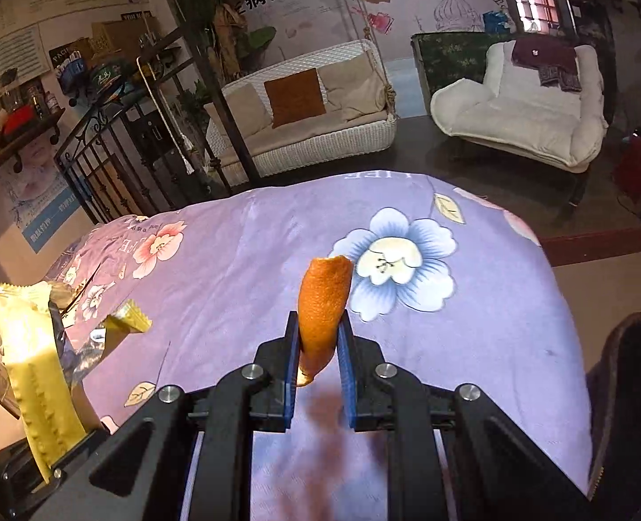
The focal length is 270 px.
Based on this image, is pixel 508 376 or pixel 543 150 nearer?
pixel 508 376

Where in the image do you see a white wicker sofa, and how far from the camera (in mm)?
(320, 141), 1188 mm

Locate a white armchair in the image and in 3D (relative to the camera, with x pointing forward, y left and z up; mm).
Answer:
(531, 111), at (784, -917, 632)

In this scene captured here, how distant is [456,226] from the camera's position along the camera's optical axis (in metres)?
0.26

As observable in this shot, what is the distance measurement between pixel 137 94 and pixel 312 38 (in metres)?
1.76

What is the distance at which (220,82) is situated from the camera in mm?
1675

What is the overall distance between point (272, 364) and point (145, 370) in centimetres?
28.7

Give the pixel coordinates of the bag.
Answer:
(35, 365)

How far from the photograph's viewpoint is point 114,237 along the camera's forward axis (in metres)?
0.63

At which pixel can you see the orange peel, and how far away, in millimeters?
[323,307], 98 millimeters

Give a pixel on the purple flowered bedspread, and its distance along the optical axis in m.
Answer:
(233, 276), 0.341 m

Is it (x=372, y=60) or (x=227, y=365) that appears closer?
(x=227, y=365)

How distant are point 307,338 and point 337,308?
0.02m

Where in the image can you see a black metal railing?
(135,160)

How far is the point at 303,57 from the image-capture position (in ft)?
4.51

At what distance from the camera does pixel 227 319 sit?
0.29 metres

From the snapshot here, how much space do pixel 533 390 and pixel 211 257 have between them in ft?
1.34

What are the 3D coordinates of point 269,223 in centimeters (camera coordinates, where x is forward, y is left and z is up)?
(38.5, 7.2, 5.3)

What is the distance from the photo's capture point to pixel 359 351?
8.8 cm

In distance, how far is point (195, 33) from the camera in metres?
0.53

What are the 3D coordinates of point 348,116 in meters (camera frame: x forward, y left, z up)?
(1.184, -0.136, 0.692)

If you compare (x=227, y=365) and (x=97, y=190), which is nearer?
(x=227, y=365)

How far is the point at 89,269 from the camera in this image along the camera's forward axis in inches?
22.64
